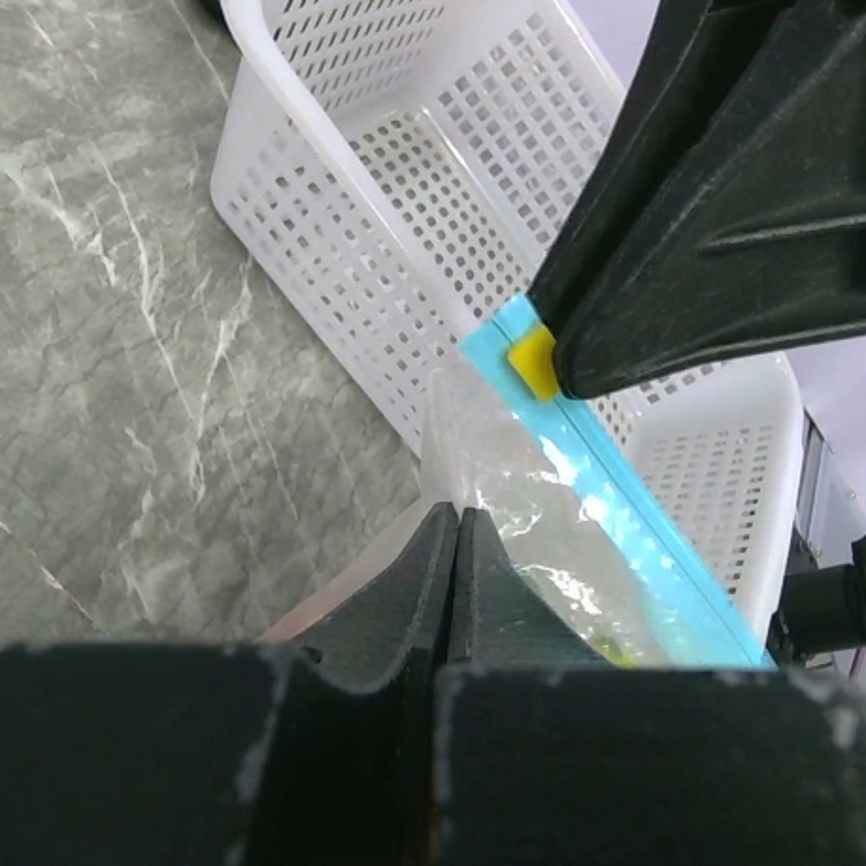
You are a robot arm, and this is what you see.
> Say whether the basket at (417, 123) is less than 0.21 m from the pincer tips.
No.
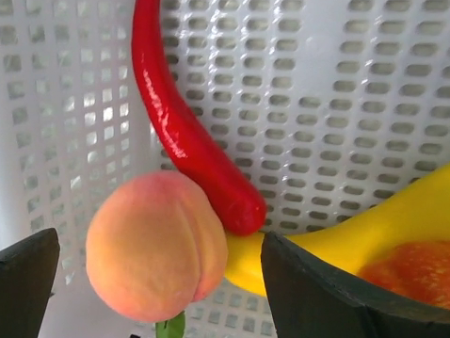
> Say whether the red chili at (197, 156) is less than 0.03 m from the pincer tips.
No.
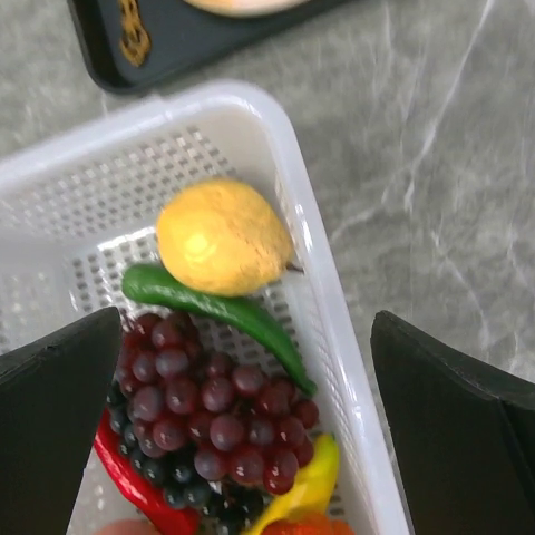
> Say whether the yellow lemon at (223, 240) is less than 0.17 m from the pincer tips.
Yes.
